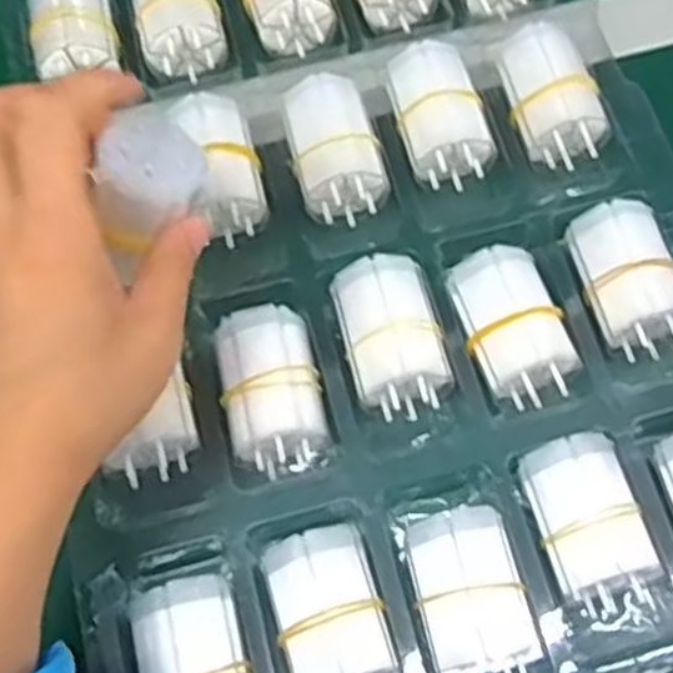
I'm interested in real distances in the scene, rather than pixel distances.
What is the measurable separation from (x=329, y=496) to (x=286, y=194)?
133 millimetres

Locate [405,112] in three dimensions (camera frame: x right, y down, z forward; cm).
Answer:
(3.1, -9.9, 41.6)

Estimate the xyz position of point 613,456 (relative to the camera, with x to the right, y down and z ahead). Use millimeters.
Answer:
(106, 46, 351)

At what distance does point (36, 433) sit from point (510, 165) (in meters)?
0.238

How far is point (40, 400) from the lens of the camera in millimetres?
291

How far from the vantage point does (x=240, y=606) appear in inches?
13.44

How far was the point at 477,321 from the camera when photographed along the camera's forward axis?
1.236ft

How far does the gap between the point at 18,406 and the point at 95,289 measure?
1.71 inches

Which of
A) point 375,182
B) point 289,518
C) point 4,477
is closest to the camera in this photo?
point 4,477

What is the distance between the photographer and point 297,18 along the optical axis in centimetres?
43.9

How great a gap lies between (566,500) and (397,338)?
0.291 feet

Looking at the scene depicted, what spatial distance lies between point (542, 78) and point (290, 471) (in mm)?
205

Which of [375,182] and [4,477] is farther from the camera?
[375,182]

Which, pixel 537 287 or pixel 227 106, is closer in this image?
pixel 537 287

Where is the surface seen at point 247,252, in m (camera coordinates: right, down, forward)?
(-0.038, -0.037, 0.415)

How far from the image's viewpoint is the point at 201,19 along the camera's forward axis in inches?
17.31

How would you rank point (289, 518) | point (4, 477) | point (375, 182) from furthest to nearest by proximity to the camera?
point (375, 182) → point (289, 518) → point (4, 477)

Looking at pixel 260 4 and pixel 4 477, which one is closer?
pixel 4 477

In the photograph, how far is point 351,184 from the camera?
40.1cm

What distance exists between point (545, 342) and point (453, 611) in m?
0.109

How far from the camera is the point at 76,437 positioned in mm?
299

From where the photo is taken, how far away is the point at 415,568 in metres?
0.338

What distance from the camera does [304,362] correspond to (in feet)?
1.230
